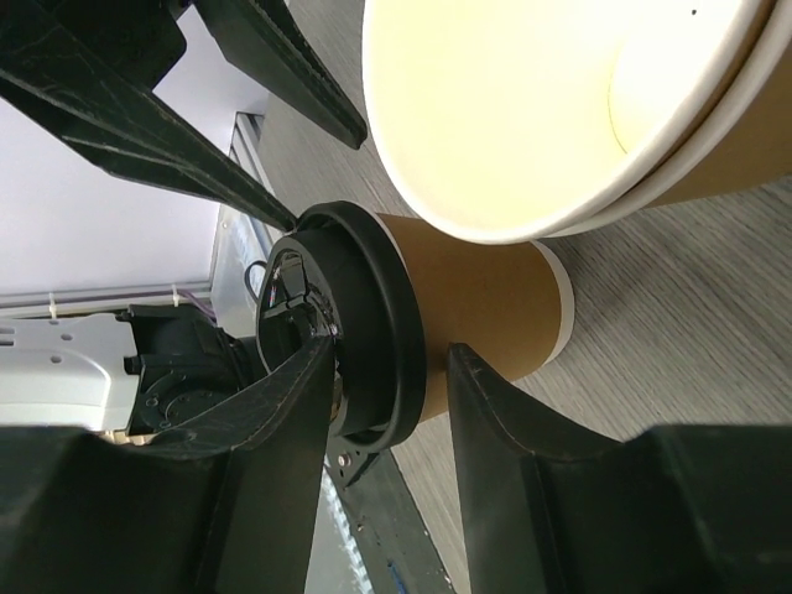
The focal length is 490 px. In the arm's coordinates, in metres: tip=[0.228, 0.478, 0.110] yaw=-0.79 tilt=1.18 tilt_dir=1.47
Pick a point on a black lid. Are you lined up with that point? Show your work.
Black lid: pixel (337, 281)
Spot straight below the gripper: (507, 340)
Gap right in the picture: about -0.006 m
Gap up in the picture: about 0.022 m
Picture right, in the arm's axes = (cos(yaw), sin(yaw)) = (cos(-0.79), sin(-0.79)) = (0.704, -0.710)
Picture up, in the arm's axes = (-sin(yaw), cos(yaw)) = (0.710, 0.704)
Move = gap right * picture right + gap up * picture up = -0.006 * (0.704, -0.710) + 0.022 * (0.710, 0.704) = (0.011, 0.020) m
Target = tip + move = (0.228, 0.478) + (0.011, 0.020) = (0.239, 0.498) m
Length of the move = sqrt(0.011^2 + 0.020^2) = 0.023 m
Lined up (within 0.02 m)? 0.023 >= 0.02, so no
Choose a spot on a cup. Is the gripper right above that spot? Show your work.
Cup: pixel (521, 114)
Spot straight below the gripper: (507, 340)
Gap right in the picture: about 0.025 m
Gap up in the picture: about 0.071 m
Picture right, in the arm's axes = (cos(yaw), sin(yaw)) = (cos(-0.79), sin(-0.79)) = (0.704, -0.710)
Picture up, in the arm's axes = (-sin(yaw), cos(yaw)) = (0.710, 0.704)
Move = gap right * picture right + gap up * picture up = 0.025 * (0.704, -0.710) + 0.071 * (0.710, 0.704) = (0.068, 0.032) m
Target = tip + move = (0.228, 0.478) + (0.068, 0.032) = (0.296, 0.510) m
Length of the move = sqrt(0.068^2 + 0.032^2) = 0.075 m
Lined up (within 0.02 m)? 0.075 >= 0.02, so no
